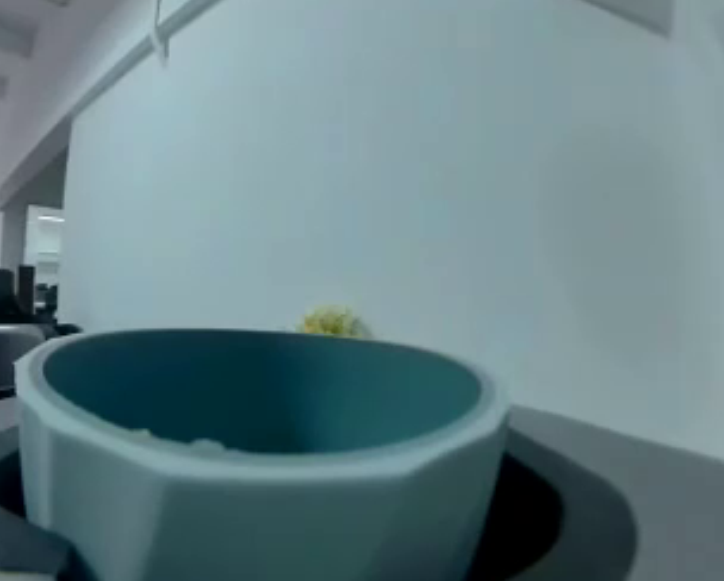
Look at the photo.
From where the picture was taken, point [184, 305] is about 98.5 cm away.
The camera's distance to point [439, 286] comes out to 66.7 cm.
The image puts point [408, 115] at a depth of 66.6 cm.
Comparing how far point [441, 327] and point [306, 265] are from the camera, the nearer is point [441, 327].
Point [20, 101] is more remote from the camera than point [484, 136] by 151.0 cm.
